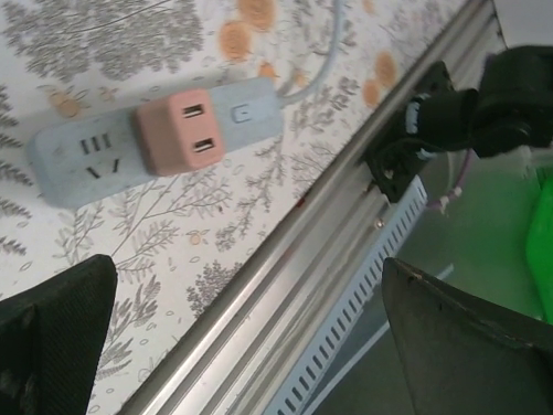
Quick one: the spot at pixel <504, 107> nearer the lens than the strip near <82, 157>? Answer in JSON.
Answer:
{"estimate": false}
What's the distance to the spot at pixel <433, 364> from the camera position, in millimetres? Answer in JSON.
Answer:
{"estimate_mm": 109}
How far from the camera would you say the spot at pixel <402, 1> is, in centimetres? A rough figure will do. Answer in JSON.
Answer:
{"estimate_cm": 50}
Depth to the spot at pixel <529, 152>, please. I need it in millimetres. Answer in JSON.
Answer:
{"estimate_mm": 751}
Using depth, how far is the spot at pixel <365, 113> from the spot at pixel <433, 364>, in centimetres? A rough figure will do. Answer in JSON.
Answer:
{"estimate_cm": 36}
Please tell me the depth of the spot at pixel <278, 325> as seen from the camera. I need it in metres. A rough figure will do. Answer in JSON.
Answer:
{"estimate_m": 0.36}
